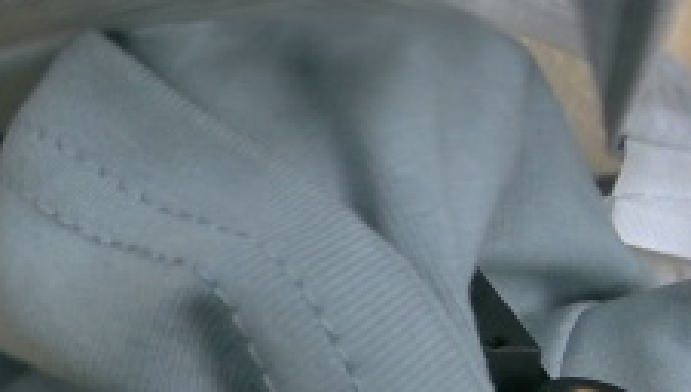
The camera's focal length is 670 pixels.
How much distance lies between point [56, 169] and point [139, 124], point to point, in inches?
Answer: 0.4 inches
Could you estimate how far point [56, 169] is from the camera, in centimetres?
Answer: 7.2 centimetres
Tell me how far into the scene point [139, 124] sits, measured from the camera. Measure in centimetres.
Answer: 7.5 centimetres
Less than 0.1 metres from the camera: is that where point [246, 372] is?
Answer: yes
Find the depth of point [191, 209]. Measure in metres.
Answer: 0.073 metres
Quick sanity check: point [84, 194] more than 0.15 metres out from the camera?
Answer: no
